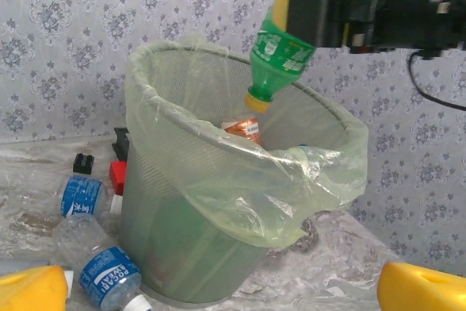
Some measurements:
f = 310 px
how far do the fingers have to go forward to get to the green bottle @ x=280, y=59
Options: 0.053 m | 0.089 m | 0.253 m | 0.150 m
0.253 m
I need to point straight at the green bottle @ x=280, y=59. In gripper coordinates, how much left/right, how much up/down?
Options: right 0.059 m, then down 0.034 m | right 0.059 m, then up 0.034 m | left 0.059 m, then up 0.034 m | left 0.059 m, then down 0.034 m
right 0.059 m, then up 0.034 m
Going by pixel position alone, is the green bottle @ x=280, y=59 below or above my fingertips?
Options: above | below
above
